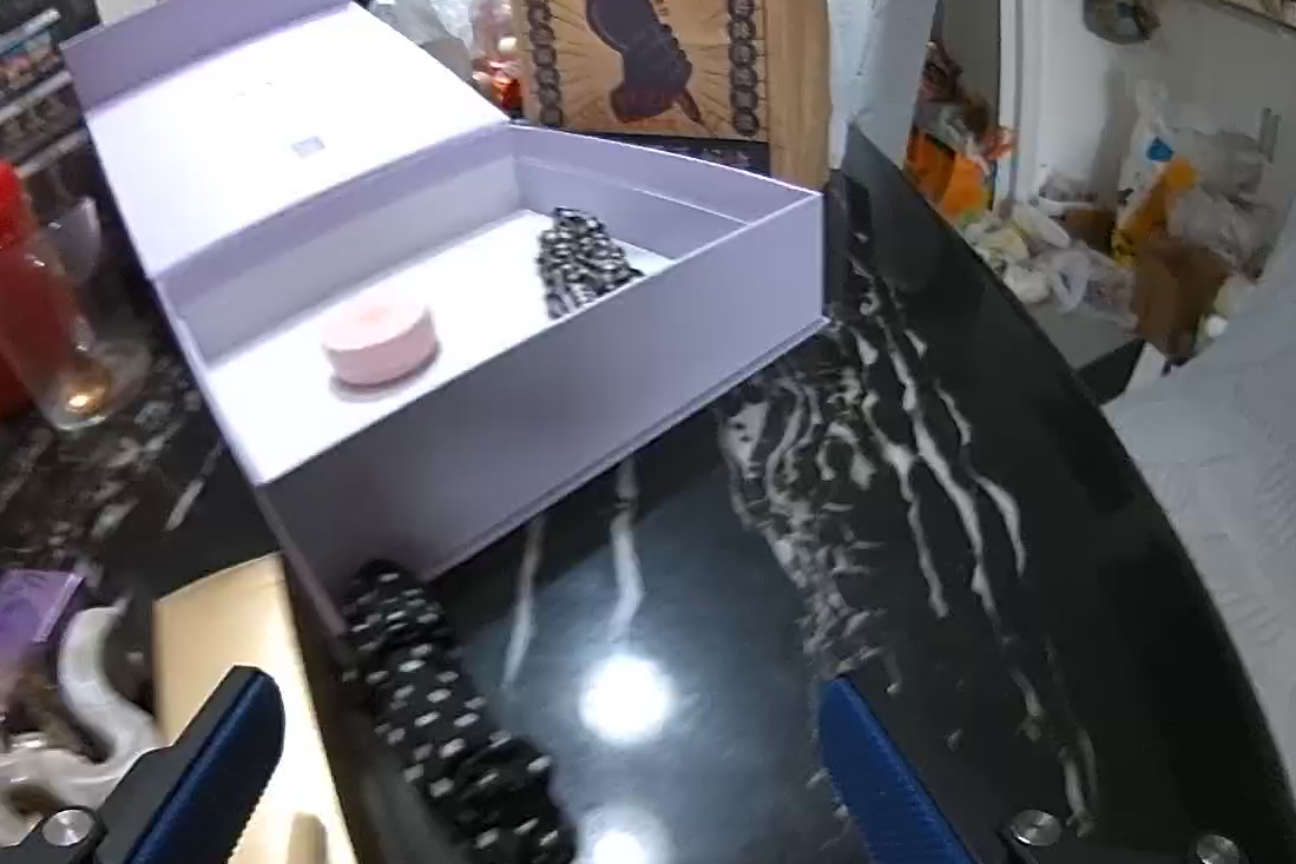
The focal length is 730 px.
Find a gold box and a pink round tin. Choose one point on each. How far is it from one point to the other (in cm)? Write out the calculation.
Gold box: pixel (302, 812), depth ≈ 11.8 cm
Pink round tin: pixel (380, 342), depth ≈ 28.6 cm
Gap across the image ≈ 11.7 cm
Depth gap = 28.6 − 11.8 = 16.8 cm
Distance = √(gap across the image² + depth gap²) = √(11.7² + 16.8²) = 20.5 cm
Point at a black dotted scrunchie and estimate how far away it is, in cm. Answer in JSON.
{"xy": [451, 725], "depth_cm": 14.6}
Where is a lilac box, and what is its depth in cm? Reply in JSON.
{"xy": [568, 371], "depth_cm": 21.3}
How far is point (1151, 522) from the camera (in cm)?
17.5
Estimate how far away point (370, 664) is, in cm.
16.6
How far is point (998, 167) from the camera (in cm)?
159.3
